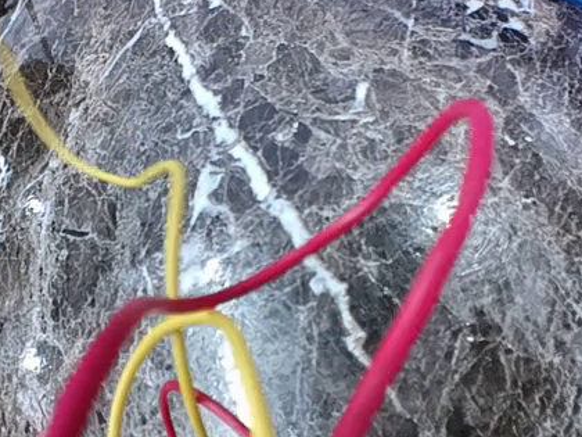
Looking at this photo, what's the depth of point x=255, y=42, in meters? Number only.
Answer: 0.166
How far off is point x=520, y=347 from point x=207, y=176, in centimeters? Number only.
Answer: 10.2
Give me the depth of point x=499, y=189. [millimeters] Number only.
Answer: 108
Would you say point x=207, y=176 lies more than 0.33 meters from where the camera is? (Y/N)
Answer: N
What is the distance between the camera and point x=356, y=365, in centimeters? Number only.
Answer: 10.4
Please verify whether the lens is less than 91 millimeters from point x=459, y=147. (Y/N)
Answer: N
